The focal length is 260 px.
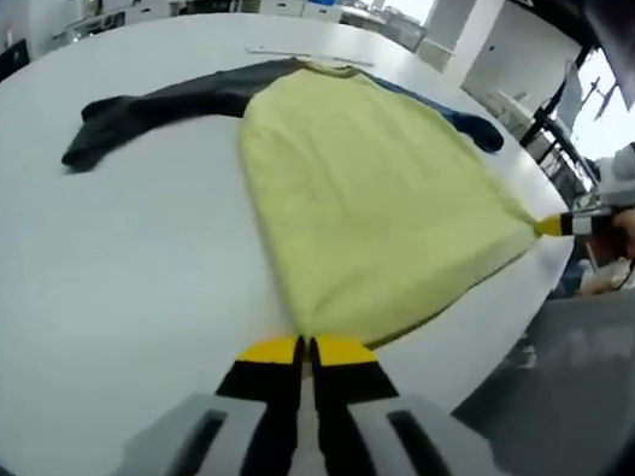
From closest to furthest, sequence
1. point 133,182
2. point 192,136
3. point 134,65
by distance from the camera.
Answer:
1. point 133,182
2. point 192,136
3. point 134,65

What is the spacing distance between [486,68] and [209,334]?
221.00 inches

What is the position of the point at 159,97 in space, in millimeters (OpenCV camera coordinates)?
(-168, -151, 203)

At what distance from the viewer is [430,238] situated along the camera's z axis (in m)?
0.194

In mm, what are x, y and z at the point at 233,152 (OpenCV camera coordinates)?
(-76, -77, 212)

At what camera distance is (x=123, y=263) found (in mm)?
133

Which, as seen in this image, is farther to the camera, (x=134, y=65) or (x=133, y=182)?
(x=134, y=65)

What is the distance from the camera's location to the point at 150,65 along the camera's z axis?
288mm

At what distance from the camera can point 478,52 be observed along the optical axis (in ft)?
9.472

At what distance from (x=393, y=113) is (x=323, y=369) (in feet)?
1.160

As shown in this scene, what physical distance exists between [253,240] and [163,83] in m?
0.291

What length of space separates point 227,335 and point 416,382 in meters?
0.126

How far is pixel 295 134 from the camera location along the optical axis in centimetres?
23.7

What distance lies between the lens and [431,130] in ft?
1.114

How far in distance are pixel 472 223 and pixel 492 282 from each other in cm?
6.3

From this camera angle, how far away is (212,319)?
135 mm

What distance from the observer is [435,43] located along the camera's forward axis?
97.89 inches

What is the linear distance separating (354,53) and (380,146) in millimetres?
447

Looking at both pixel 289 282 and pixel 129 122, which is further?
pixel 129 122

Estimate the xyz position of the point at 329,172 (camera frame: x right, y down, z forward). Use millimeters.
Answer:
(11, -56, 216)

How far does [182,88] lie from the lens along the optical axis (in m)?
0.248

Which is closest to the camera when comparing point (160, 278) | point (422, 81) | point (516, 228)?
point (160, 278)
